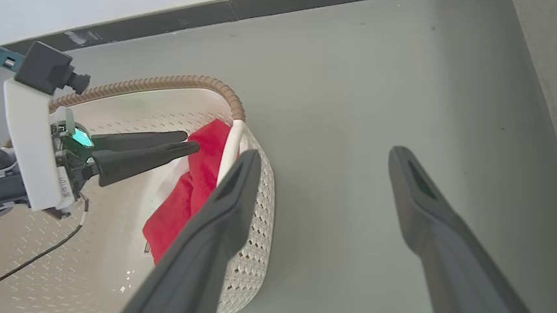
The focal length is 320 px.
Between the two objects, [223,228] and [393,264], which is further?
[393,264]

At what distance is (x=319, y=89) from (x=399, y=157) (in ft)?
1.178

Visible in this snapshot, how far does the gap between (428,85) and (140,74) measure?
47.9 centimetres

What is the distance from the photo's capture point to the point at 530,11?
0.239m

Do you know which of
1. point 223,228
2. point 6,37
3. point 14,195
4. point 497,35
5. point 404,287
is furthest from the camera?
point 6,37

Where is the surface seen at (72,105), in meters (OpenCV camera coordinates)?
(-0.222, -0.055, 0.362)

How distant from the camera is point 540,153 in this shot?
0.315 m

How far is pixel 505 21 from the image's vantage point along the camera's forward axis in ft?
1.283

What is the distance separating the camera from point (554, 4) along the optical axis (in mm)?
199

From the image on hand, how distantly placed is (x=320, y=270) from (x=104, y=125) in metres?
0.297

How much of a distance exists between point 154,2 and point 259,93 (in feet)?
0.860

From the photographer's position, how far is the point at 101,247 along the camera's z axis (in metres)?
0.433

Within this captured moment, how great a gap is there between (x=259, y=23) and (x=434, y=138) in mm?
347

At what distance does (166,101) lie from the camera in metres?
0.345

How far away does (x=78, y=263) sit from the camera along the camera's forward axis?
408mm

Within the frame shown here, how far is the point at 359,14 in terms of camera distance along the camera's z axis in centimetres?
47.8

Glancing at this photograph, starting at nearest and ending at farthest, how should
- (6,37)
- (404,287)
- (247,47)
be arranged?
(404,287)
(247,47)
(6,37)

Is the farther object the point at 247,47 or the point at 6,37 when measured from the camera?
the point at 6,37

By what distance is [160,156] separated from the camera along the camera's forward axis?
0.286m

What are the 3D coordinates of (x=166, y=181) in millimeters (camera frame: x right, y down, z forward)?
(-129, 29, 388)

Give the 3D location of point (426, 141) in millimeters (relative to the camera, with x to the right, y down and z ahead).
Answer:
(173, -18, 364)

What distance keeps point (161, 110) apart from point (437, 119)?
316 mm

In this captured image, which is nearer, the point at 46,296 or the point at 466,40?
the point at 46,296
